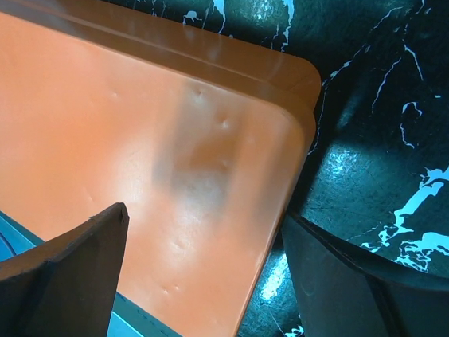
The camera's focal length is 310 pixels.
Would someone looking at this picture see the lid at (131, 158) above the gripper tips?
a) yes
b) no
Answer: a)
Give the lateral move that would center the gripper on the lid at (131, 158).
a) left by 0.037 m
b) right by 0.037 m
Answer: a)
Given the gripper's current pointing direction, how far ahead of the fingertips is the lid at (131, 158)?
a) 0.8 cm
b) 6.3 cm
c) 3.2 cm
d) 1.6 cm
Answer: c)
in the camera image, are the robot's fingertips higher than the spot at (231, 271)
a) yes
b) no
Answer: a)
